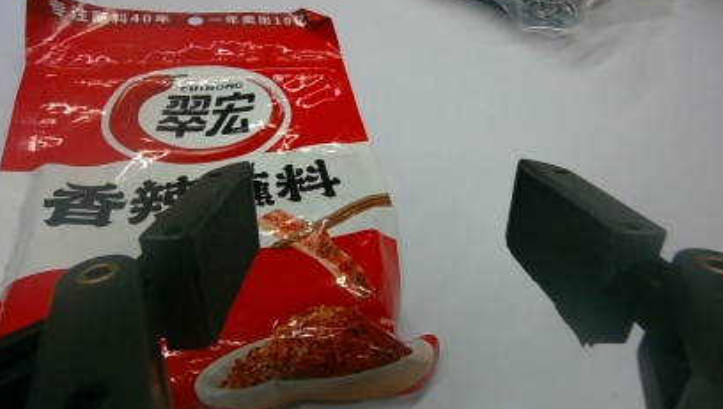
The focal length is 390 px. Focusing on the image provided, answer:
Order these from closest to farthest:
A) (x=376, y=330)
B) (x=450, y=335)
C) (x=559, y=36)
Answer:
(x=376, y=330) < (x=450, y=335) < (x=559, y=36)

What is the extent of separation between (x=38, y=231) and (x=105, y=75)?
0.292 ft

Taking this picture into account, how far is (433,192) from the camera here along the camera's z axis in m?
0.180

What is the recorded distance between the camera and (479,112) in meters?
0.215

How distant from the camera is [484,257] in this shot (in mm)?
164

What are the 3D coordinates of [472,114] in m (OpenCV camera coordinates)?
(0.061, -0.050, 0.213)

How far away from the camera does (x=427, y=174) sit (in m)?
0.185

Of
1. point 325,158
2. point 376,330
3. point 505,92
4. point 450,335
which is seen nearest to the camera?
point 376,330

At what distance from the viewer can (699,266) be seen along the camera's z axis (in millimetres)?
68

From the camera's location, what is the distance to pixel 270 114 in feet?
0.627

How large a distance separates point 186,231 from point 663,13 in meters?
0.389

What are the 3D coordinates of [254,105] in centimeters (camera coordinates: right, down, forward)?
(-5.4, -5.0, 19.3)

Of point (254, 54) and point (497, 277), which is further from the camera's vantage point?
point (254, 54)

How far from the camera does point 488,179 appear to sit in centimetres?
18.9

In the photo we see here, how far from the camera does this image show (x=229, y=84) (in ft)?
0.649

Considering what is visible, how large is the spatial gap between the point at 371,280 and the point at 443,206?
0.061 m

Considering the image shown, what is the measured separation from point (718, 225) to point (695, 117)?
0.083m

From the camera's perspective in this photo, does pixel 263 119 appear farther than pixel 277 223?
Yes

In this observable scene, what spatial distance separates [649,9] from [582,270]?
333mm

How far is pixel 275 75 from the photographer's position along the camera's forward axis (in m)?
0.206

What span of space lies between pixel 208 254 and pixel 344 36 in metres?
0.199

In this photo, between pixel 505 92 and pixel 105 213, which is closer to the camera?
pixel 105 213

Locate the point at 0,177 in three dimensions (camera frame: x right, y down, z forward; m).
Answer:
(-0.145, -0.011, 0.153)
